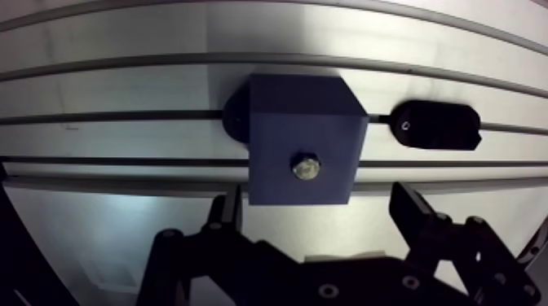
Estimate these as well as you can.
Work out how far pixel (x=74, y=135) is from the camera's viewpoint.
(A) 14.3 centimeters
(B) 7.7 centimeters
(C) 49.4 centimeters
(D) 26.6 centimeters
(D)
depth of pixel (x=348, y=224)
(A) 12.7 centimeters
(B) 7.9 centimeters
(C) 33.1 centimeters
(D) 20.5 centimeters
(C)
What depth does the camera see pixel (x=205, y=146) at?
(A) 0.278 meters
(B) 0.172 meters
(A)
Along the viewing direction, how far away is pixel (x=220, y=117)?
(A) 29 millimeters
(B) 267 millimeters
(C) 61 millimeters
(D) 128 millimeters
(B)
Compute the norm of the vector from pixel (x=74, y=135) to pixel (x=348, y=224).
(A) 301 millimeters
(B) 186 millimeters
(A)
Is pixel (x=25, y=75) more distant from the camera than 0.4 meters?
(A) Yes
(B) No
(B)
